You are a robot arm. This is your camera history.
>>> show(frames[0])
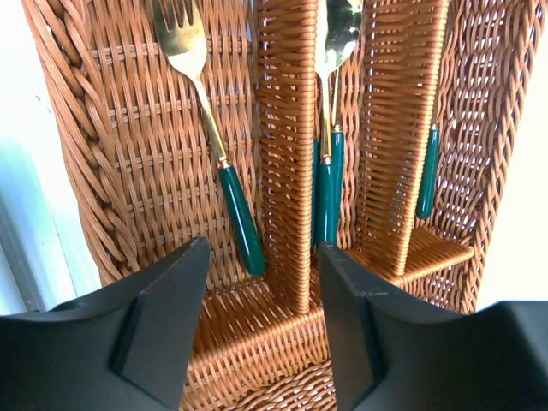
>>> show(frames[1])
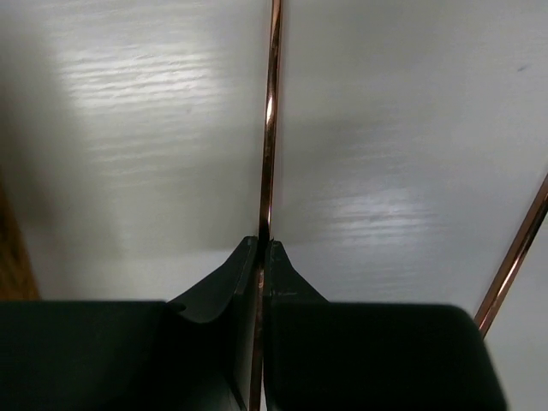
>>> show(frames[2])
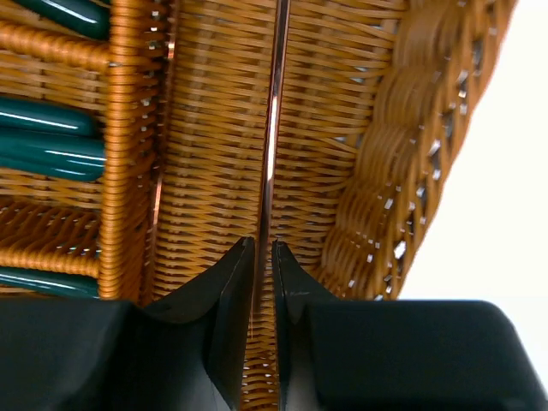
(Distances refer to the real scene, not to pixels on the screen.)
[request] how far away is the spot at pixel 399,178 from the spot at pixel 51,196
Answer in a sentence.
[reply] Taking depth into account, the spot at pixel 51,196 and the spot at pixel 399,178 are 0.176 m apart.
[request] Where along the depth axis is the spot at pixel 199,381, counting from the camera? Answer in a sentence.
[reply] From where the picture was taken, the spot at pixel 199,381 is about 0.062 m away.
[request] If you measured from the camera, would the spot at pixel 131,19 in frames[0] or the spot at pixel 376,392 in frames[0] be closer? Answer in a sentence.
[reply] In the depth comparison of the spot at pixel 131,19 in frames[0] and the spot at pixel 376,392 in frames[0], the closer one is the spot at pixel 376,392 in frames[0].
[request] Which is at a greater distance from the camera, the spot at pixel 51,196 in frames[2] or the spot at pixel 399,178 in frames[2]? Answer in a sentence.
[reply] Measured from the camera, the farther of the spot at pixel 51,196 in frames[2] and the spot at pixel 399,178 in frames[2] is the spot at pixel 51,196 in frames[2].
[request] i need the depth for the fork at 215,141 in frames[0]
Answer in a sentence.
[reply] From where the picture was taken, the fork at 215,141 in frames[0] is about 0.192 m away.
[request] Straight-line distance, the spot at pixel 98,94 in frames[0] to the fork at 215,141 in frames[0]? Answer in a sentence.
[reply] A straight line from the spot at pixel 98,94 in frames[0] to the fork at 215,141 in frames[0] would be 0.079 m long.
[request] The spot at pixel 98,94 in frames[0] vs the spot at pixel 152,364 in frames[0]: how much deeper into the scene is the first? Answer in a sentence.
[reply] Depth-wise, the spot at pixel 98,94 in frames[0] exceeds the spot at pixel 152,364 in frames[0] by 0.032 m.
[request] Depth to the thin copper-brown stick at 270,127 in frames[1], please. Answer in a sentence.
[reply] Relative to the camera, the thin copper-brown stick at 270,127 in frames[1] sits at a depth of 0.136 m.
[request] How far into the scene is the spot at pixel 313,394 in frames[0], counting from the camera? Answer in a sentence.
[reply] Along the camera's viewing axis, the spot at pixel 313,394 in frames[0] is 0.292 m out.
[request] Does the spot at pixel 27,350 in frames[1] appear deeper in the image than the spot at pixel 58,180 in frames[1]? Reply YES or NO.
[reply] NO
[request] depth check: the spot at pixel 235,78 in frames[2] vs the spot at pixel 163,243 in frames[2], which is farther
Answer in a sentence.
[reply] Of the two, the spot at pixel 235,78 in frames[2] and the spot at pixel 163,243 in frames[2], the farther is the spot at pixel 163,243 in frames[2].
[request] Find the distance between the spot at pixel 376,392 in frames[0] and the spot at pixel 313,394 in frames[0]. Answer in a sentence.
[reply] The distance separating the spot at pixel 376,392 in frames[0] and the spot at pixel 313,394 in frames[0] is roughly 0.253 m.
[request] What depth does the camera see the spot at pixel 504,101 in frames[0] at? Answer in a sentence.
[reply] The scene depth at the spot at pixel 504,101 in frames[0] is 0.245 m.
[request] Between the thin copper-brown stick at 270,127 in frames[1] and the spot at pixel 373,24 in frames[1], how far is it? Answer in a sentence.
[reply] Measured point to point, the spot at pixel 373,24 in frames[1] and the thin copper-brown stick at 270,127 in frames[1] are 0.054 m apart.
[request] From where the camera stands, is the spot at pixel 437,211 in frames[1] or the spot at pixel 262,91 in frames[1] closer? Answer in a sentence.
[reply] From the camera's viewpoint, the closer of the spot at pixel 437,211 in frames[1] and the spot at pixel 262,91 in frames[1] is the spot at pixel 262,91 in frames[1].
